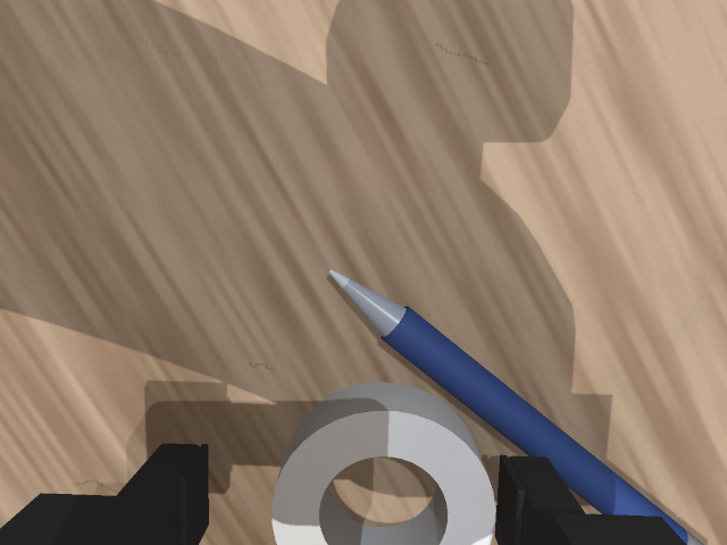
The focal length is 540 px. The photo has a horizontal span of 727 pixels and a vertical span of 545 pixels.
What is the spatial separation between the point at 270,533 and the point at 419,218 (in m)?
0.10

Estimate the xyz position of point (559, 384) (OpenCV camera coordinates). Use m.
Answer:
(0.054, 0.031, 0.148)

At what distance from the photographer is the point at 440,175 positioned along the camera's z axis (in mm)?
140

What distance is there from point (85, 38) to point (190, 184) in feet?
0.14

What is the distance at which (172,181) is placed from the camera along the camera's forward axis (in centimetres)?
14.0

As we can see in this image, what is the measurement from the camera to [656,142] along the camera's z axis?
138 millimetres

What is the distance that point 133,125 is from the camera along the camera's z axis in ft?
0.45

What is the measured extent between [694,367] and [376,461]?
9.1cm

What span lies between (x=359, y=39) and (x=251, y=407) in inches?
3.98

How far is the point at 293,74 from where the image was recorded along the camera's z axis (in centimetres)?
13.6

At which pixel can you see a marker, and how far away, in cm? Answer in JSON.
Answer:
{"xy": [501, 405], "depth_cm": 13.8}

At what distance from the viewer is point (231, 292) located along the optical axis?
0.476ft

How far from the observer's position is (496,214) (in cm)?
14.1

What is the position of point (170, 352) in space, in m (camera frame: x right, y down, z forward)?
(-0.053, 0.022, 0.148)

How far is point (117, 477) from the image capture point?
0.506ft
